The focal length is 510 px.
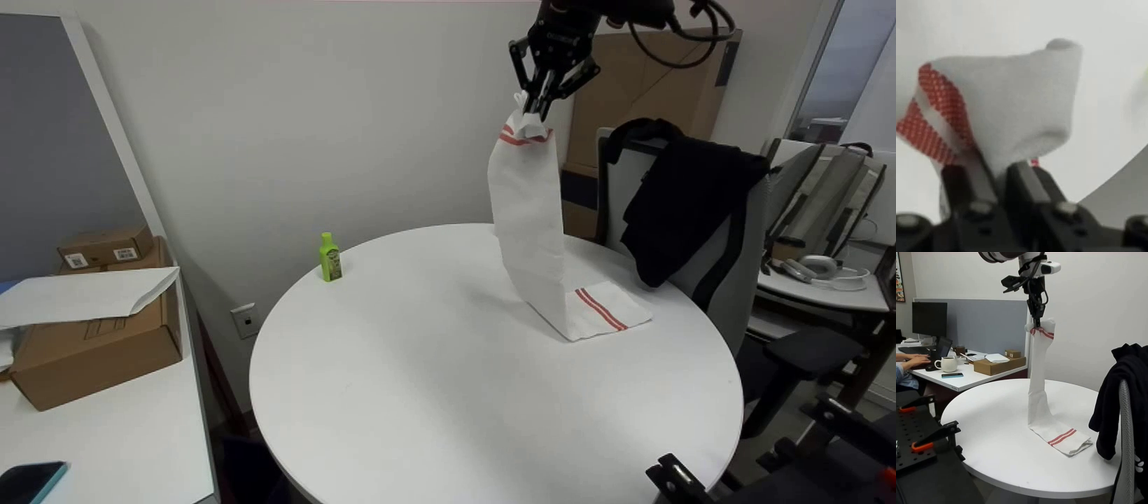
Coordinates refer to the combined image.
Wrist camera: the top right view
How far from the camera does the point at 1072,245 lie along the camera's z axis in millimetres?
117

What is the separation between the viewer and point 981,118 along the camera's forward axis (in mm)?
169

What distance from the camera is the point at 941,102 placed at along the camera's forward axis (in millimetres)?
179

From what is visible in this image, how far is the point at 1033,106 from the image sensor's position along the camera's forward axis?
172mm

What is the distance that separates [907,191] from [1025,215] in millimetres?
562

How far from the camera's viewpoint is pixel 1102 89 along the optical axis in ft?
2.317

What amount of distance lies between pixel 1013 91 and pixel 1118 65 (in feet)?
1.764

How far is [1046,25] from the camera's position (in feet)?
2.016

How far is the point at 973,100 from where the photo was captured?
172mm

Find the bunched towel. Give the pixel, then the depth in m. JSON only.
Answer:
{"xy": [1025, 93], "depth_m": 0.173}

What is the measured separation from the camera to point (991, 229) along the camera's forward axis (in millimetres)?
123

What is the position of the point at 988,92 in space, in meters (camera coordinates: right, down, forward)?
(-0.011, -0.011, 0.171)

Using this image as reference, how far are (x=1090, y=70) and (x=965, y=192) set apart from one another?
546 mm

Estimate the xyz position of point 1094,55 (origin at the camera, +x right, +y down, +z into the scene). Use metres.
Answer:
(0.084, -0.086, 0.666)

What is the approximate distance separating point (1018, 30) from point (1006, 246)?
0.509 meters
